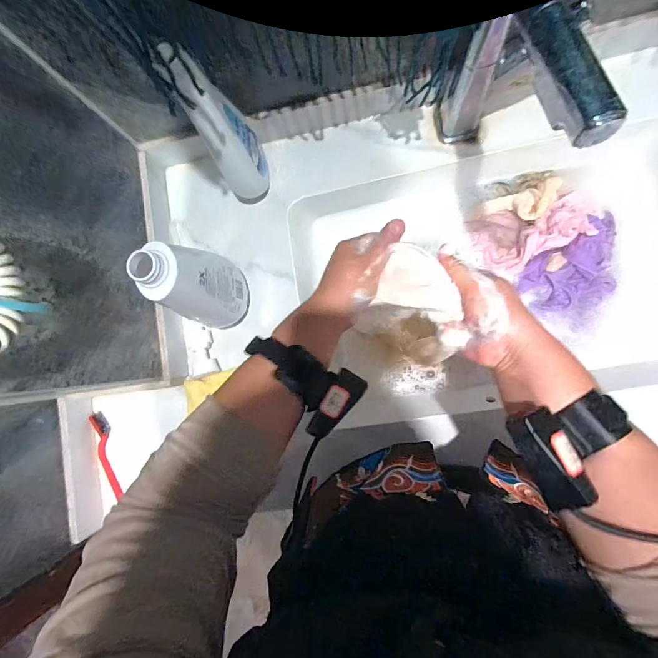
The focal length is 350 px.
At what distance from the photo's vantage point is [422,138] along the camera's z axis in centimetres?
50.1

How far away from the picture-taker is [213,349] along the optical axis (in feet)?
1.709

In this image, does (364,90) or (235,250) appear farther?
(235,250)

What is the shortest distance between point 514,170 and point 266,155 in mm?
403

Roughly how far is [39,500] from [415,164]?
672 mm

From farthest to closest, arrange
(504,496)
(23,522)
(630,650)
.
(23,522) > (504,496) > (630,650)

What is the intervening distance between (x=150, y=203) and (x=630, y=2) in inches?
25.51

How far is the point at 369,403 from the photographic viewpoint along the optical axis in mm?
540

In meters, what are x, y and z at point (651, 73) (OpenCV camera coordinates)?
(0.426, -0.337, 0.465)

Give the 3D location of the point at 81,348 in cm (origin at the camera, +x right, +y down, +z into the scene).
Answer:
(-25.6, 2.0, 36.3)

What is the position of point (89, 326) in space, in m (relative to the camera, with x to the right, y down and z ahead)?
(-0.256, -0.003, 0.376)

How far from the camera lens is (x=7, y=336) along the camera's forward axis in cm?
24.4

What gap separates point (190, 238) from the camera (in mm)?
544

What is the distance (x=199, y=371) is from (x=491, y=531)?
1.331 ft

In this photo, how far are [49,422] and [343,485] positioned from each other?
0.416 m

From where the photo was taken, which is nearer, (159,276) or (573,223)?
(159,276)

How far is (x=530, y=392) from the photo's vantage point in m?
0.290

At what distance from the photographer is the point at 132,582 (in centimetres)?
21.3

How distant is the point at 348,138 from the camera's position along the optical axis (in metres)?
0.518

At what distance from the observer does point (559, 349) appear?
292 mm

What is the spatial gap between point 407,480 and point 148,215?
0.488m

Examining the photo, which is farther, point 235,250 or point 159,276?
point 235,250

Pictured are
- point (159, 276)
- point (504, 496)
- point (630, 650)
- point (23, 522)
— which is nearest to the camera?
point (630, 650)
